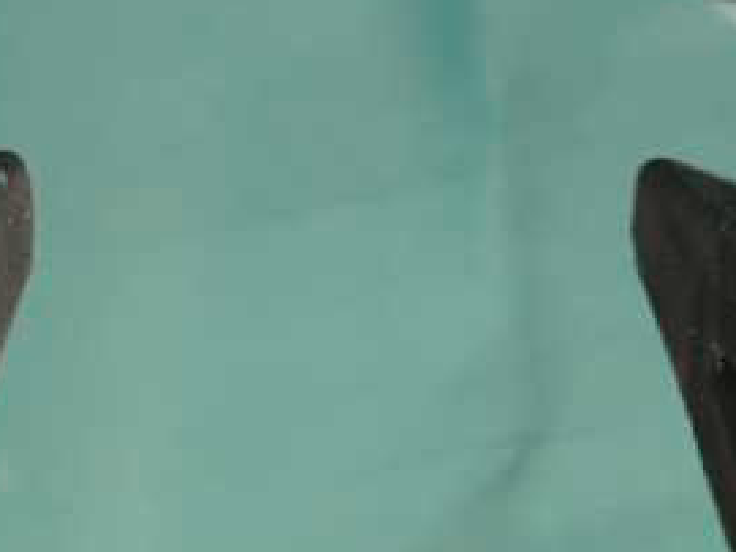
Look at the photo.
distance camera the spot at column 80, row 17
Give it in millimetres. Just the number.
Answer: 380
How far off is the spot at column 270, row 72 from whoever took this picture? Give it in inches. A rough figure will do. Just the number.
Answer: 16
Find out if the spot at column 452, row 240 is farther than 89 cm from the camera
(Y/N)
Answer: N.
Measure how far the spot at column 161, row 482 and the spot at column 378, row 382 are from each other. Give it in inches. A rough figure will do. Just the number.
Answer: 2
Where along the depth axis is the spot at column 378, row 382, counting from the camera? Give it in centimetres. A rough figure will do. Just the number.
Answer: 43
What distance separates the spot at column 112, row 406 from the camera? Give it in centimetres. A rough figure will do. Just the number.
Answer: 42
